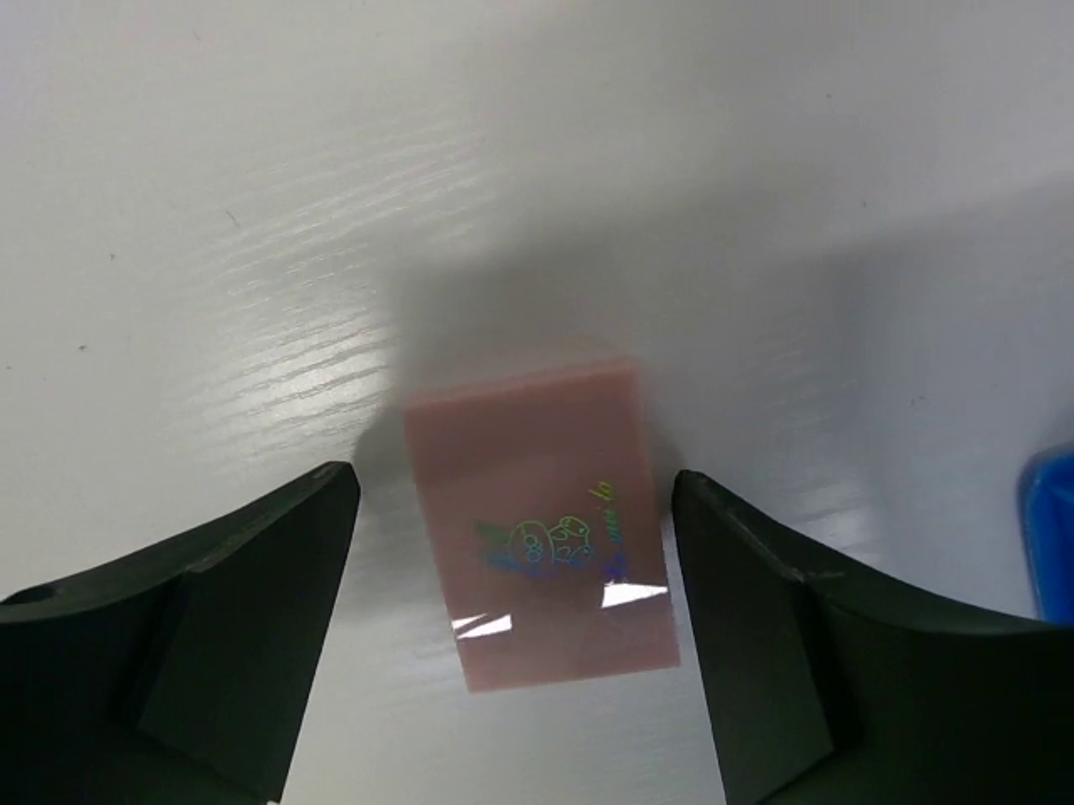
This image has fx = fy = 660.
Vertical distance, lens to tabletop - 14.2 cm
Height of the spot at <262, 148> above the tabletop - 0.0 cm
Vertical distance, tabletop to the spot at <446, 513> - 1.6 cm
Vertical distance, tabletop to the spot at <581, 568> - 1.6 cm
